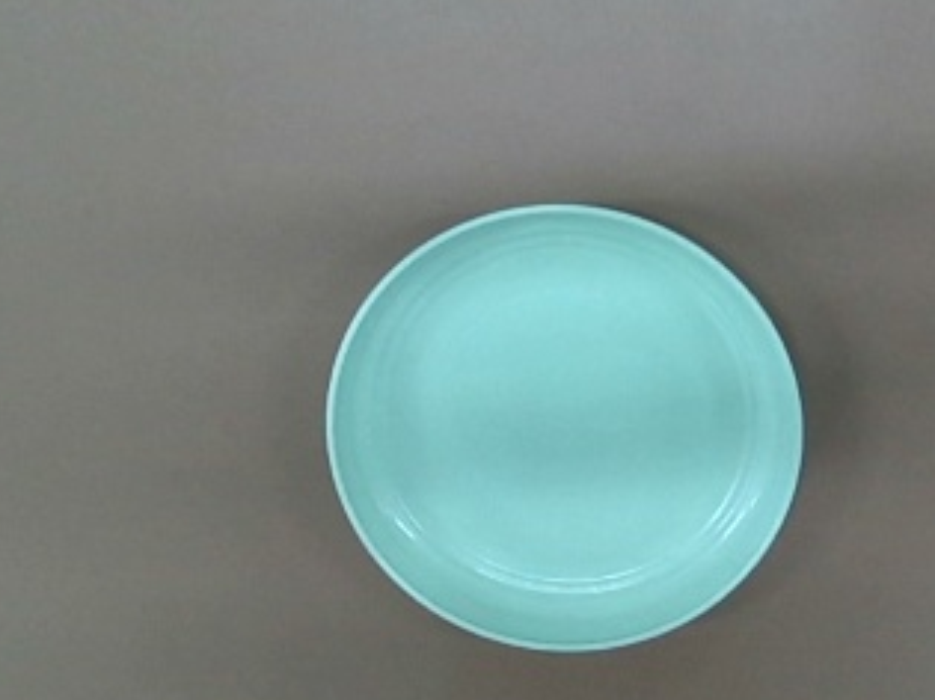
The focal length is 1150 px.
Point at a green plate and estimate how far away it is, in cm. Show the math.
Pixel: (568, 401)
Edge pixels: (400, 263), (728, 591)
Size in pixels = sqrt((728 - 400)^2 + (591 - 263)^2) = 464 px
True size: about 19.6 cm
Depth = focal length * true size / size in pixels = 1150 * 19.6 / 464 = 48.6 cm
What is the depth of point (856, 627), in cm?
52.4
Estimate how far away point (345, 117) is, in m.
0.470
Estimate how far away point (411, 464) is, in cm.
49.8
